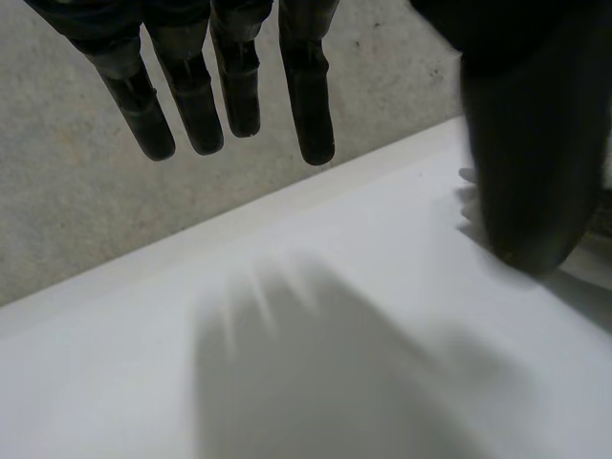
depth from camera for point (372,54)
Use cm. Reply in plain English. The depth at point (372,54) is 54.2 centimetres.
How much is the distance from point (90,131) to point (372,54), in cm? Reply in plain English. The straight-line distance between point (90,131) and point (372,54) is 39.7 centimetres.
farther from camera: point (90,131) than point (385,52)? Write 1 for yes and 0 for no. 0
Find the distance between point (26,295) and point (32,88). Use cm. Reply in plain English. In the real scene, point (26,295) and point (32,88) are separated by 26.3 centimetres, point to point.
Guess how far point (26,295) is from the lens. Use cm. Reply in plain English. Point (26,295) is at a depth of 48.9 centimetres.
